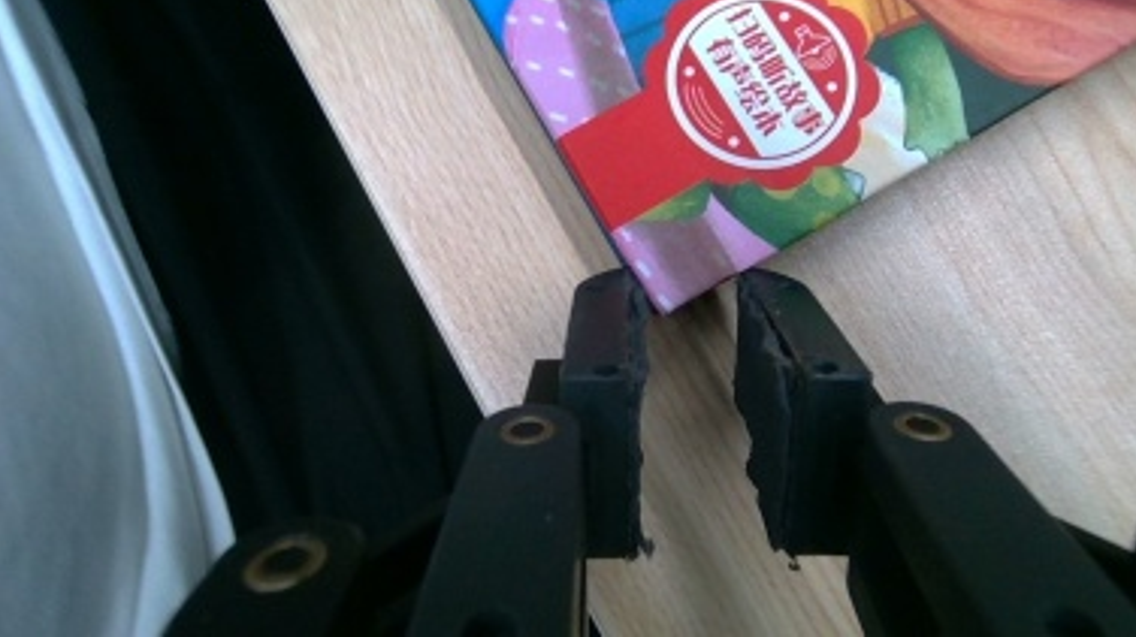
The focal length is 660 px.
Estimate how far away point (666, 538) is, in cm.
10.9
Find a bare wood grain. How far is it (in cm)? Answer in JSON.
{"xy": [1046, 282], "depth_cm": 11.4}
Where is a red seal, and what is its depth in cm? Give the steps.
Position in the image: (756, 101)
Endpoints: (578, 172), (862, 31)
Apparent size = √((862 − 578)² + (172 − 31)²) = 317 px
Real size ≈ 5.1 cm
Depth = focal length × real size / apparent size = 660 × 5.1 / 317 = 10.6 cm
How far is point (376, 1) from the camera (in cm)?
12.2
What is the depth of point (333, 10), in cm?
12.2
